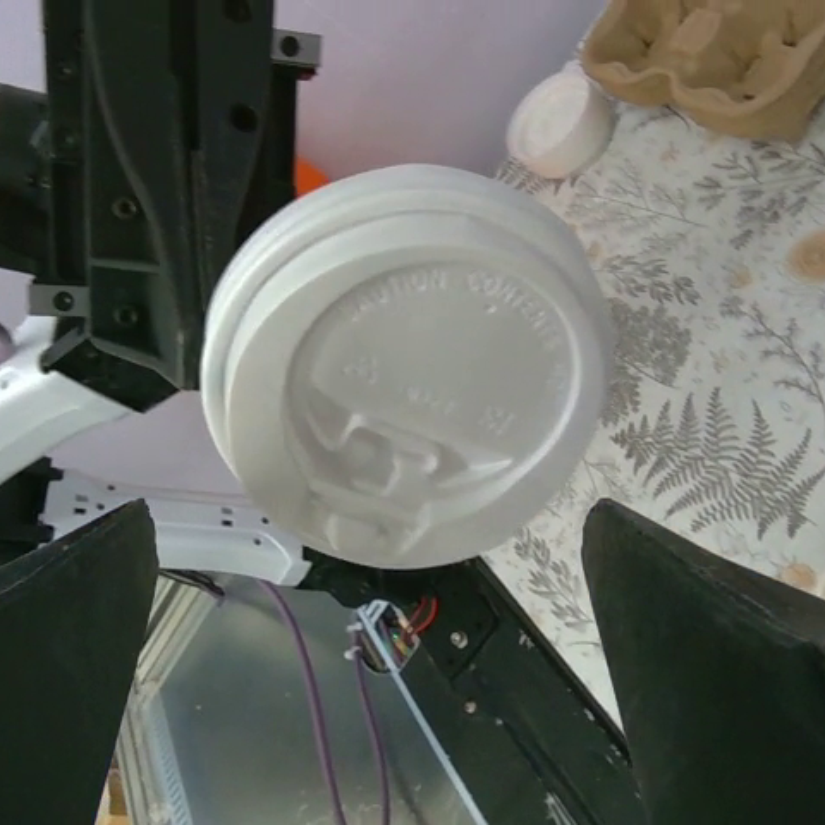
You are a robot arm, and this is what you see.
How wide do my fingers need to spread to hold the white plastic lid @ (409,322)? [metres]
0.080 metres
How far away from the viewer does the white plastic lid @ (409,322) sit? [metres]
0.139 metres
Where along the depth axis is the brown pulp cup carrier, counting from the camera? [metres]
0.555 metres
